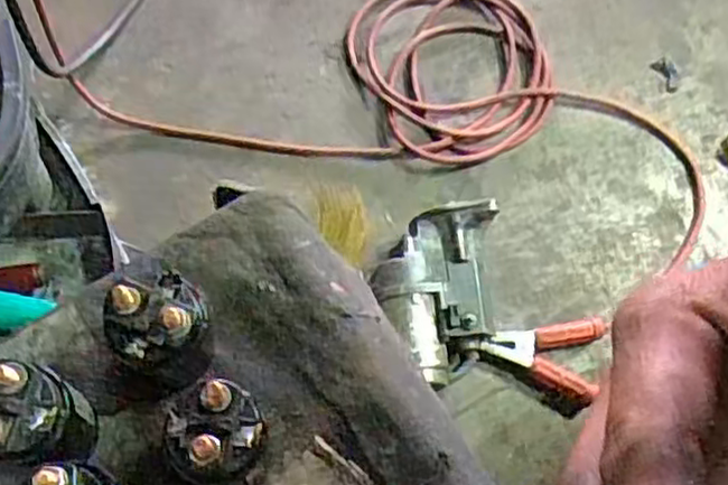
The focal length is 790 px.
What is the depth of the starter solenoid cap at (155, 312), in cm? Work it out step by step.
Endpoints: (102, 318), (208, 319)
True size: about 5.0 cm
Apparent size = sqrt((208 - 102)^2 + (319 - 318)^2) = 106 px
Depth = focal length * true size / apparent size = 790 * 5.0 / 106 = 37.3 cm
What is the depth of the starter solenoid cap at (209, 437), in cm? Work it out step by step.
Endpoints: (213, 377), (213, 484)
True size: about 5.0 cm
Apparent size = 484 - 377 = 107 px
Depth = focal length * true size / apparent size = 790 * 5.0 / 107 = 36.9 cm
